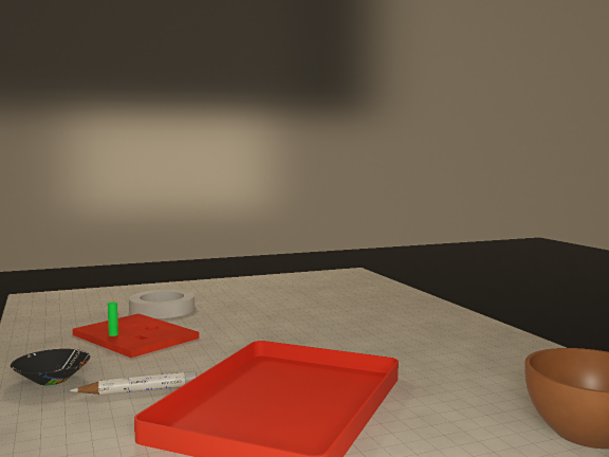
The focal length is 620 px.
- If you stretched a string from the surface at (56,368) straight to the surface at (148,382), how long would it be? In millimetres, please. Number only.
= 144
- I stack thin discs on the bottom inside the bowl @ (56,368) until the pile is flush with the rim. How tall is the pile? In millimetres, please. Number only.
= 19
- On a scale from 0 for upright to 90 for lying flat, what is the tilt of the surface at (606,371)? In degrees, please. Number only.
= 10
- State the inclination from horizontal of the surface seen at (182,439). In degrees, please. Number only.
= 90
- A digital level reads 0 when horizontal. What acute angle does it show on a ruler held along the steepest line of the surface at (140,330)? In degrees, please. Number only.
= 0
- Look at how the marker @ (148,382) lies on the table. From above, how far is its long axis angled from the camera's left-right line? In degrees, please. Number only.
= 16
